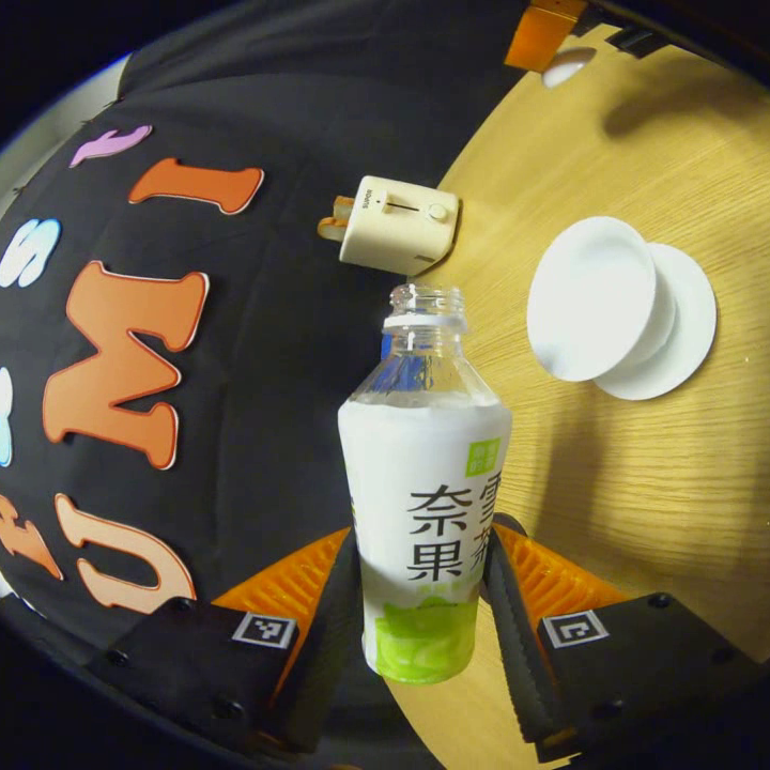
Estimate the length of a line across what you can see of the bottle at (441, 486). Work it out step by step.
Real size ≈ 5.1 cm
Opposite edges: (346, 470), (495, 496)
Apparent size = √((495 − 346)² + (496 − 470)²) = 151 px
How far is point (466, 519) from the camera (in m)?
0.106
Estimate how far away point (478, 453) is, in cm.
10.2
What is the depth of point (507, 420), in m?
0.109
